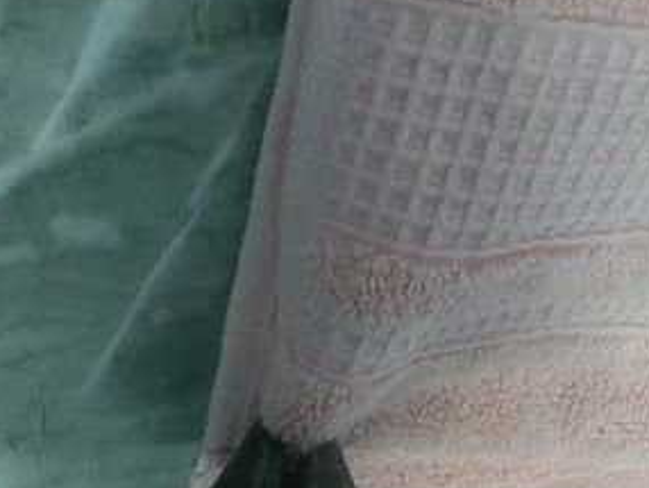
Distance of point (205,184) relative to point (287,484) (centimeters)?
4.0 cm
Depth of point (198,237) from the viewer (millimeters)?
122 mm
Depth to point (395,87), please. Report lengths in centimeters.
11.4 cm
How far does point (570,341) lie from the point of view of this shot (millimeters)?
152 mm
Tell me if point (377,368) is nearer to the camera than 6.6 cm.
no
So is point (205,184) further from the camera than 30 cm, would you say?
no
